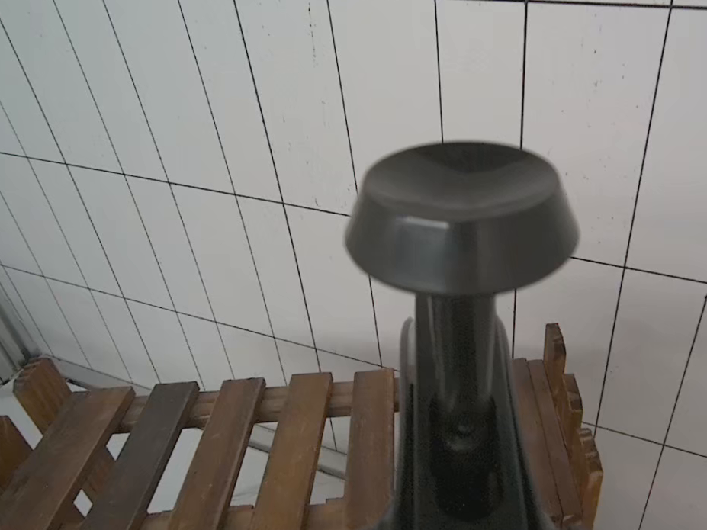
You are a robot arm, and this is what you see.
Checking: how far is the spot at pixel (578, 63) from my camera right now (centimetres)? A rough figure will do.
28 cm
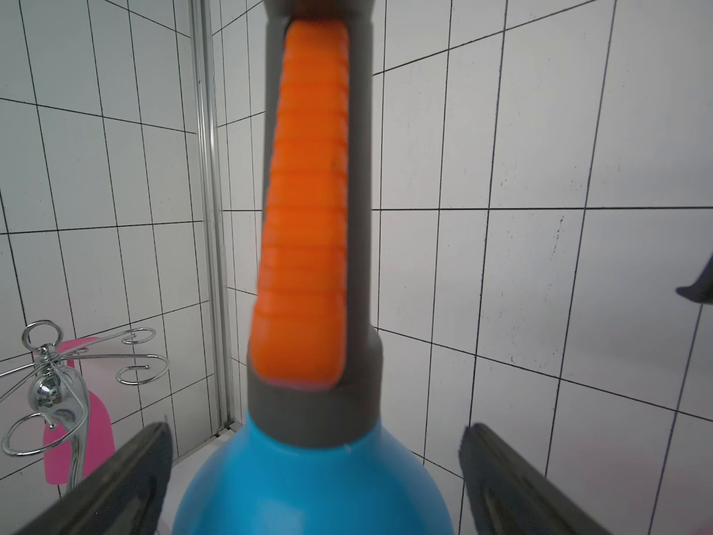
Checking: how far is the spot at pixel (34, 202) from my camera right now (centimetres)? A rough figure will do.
38 cm
